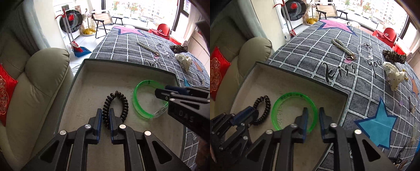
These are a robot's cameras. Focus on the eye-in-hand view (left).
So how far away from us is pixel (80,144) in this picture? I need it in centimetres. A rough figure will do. 5
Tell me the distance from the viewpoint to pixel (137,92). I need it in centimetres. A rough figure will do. 15
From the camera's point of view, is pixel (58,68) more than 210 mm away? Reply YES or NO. YES
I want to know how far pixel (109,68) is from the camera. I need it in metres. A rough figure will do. 0.16
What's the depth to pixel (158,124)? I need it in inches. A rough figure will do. 5
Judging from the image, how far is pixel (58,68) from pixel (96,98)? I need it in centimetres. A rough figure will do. 28
